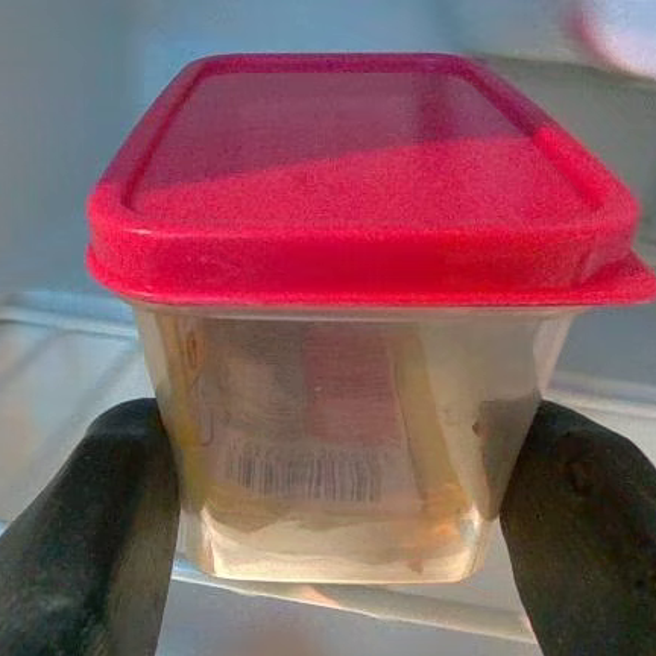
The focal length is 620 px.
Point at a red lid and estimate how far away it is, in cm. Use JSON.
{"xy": [359, 298], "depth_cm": 6.3}
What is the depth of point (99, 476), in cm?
7.0
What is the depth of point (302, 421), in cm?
8.3
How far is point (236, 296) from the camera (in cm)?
6.4
